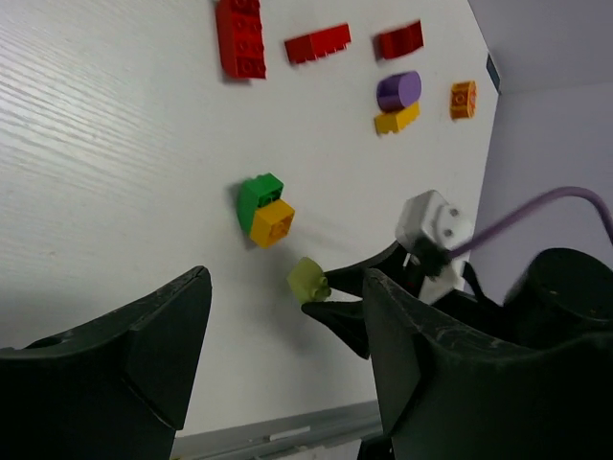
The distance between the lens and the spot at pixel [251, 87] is 0.33 metres.
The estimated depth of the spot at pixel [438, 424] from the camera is 0.07 metres.
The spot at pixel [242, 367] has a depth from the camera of 0.36 metres.
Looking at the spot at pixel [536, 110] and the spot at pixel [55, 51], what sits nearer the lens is the spot at pixel [55, 51].
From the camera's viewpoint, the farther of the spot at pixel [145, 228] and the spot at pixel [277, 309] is the spot at pixel [277, 309].
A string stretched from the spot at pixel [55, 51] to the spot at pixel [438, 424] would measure 0.27 metres.
